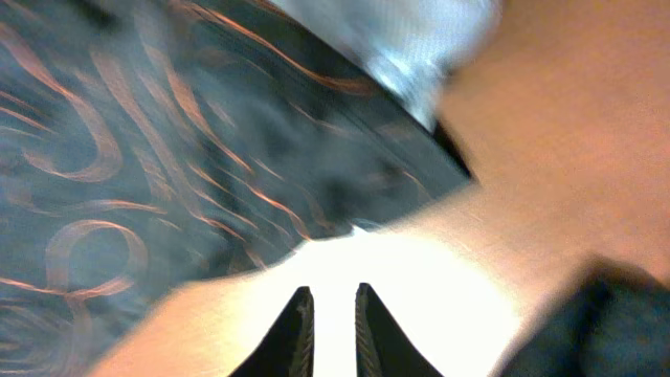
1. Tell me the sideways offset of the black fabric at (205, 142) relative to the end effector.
left: 2.7 in
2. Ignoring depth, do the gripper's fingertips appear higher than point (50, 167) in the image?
no
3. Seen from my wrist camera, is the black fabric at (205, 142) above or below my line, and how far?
up: 0.7 in
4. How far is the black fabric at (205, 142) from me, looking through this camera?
~7.1 in
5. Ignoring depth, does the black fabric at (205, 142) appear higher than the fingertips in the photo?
yes
